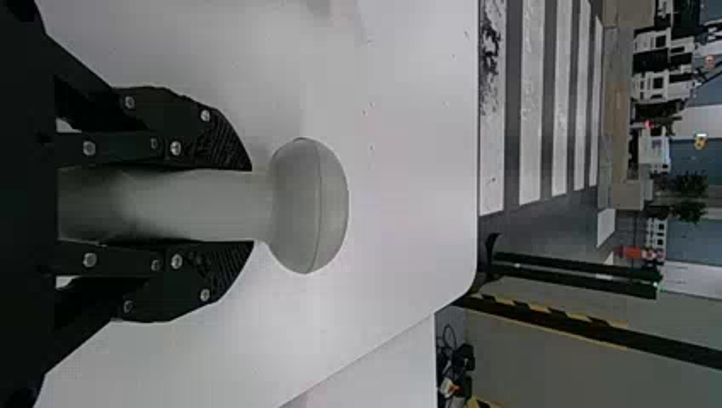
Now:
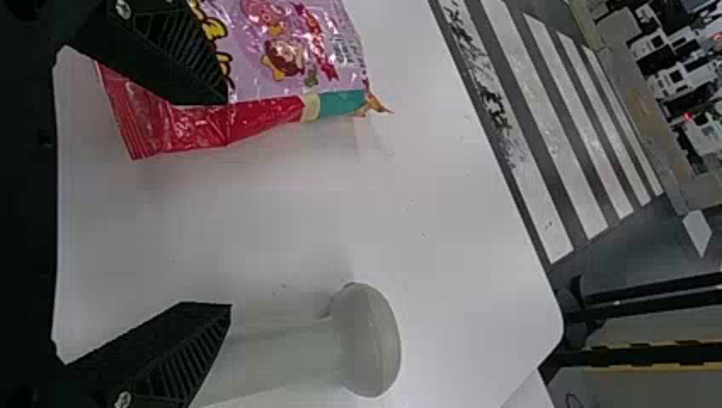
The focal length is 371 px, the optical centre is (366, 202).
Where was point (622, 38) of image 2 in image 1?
[634, 24]
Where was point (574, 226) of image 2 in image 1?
[512, 189]
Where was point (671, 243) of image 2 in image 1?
[581, 229]
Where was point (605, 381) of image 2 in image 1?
[480, 323]
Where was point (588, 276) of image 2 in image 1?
[506, 236]
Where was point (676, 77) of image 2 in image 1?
[658, 83]
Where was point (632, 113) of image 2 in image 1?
[606, 103]
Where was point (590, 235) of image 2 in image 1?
[521, 201]
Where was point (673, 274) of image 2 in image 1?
[570, 255]
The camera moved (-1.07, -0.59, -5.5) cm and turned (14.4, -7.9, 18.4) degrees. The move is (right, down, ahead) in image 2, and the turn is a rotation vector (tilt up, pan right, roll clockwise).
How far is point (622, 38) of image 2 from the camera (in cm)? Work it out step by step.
Match in image 1: (634, 24)
Lens distortion: small
Without the rotation = (634, 24) rotated by (-14.4, 7.9, -18.4) degrees = (625, 36)
Parallax in x = 625 - 622 = 3 px, too small to triangulate
Depth ≈ 534.1 cm
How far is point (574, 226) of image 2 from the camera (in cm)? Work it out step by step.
Match in image 1: (512, 189)
Lens distortion: small
Without the rotation = (512, 189) rotated by (-14.4, 7.9, -18.4) degrees = (578, 226)
Parallax in x = 578 - 574 = 4 px, too small to triangulate
Depth ≈ 257.2 cm
